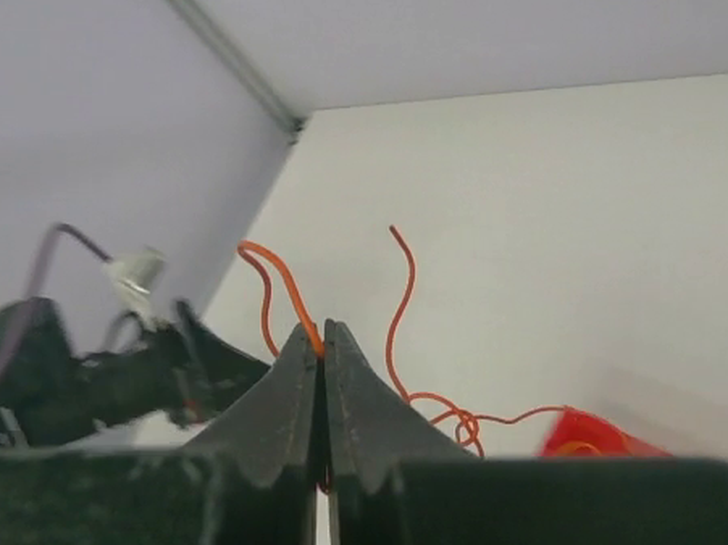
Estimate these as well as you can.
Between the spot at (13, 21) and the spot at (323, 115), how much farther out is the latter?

The depth offset of the spot at (323, 115) relative to the spot at (13, 21) is 319 millimetres.

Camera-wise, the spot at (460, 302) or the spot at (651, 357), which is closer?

Weighing the spot at (460, 302) against the spot at (651, 357) for camera distance, the nearer is the spot at (651, 357).

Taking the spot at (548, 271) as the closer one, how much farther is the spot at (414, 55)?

The difference in camera distance, the spot at (414, 55) minus the spot at (548, 271), is 178 millimetres.

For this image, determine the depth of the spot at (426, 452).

From where the picture was taken, the spot at (426, 452) is about 77 millimetres away.

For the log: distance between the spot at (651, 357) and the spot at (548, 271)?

The direct distance between the spot at (651, 357) and the spot at (548, 271) works out to 144 millimetres.

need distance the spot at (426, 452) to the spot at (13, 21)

The Euclidean distance from the spot at (426, 452) to the spot at (13, 21) measures 877 millimetres.

